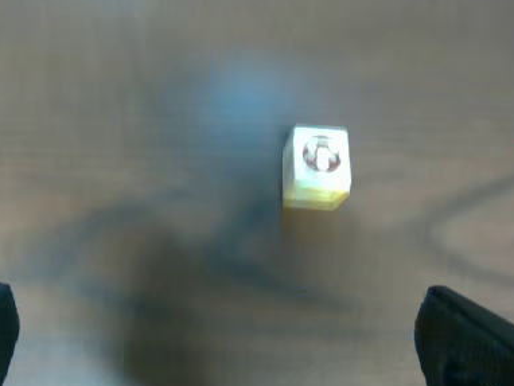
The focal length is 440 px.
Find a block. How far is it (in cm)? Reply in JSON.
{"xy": [315, 159], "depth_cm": 22.6}
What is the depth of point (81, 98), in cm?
26.8
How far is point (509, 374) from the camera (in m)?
0.067
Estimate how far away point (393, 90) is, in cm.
28.4
